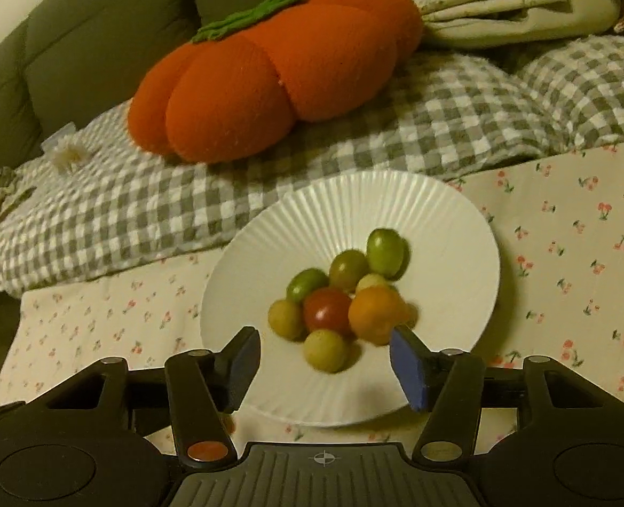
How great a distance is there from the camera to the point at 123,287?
416 mm

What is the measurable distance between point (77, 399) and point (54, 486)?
30 mm

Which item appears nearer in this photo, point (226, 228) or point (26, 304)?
point (226, 228)

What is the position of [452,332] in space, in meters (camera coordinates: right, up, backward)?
(0.080, -0.046, -0.216)

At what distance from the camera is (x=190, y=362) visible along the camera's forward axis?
9.2cm

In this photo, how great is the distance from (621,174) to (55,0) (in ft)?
4.15

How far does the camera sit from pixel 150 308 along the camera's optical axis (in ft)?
1.22

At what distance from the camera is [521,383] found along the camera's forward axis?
79 mm

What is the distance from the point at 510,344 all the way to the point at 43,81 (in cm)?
118.7

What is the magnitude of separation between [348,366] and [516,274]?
134mm

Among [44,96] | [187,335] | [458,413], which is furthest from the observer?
[44,96]

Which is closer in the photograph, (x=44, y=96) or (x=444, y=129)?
(x=444, y=129)

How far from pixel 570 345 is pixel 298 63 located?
0.995 feet

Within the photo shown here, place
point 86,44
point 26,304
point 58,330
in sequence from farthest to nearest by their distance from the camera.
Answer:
point 86,44 → point 26,304 → point 58,330

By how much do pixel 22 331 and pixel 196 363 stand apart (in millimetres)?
518

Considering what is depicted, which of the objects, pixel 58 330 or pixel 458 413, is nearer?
pixel 458 413

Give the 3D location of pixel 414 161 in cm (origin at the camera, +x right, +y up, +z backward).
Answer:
(8.9, 7.9, -33.3)

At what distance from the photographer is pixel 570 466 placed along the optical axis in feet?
0.15

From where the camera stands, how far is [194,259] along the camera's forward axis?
39.5 centimetres

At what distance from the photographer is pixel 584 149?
11.16 inches

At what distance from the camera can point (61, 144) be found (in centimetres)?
56.8

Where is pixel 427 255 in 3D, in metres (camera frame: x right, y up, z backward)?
(0.081, -0.002, -0.274)

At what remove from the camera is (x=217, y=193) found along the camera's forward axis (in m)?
0.39
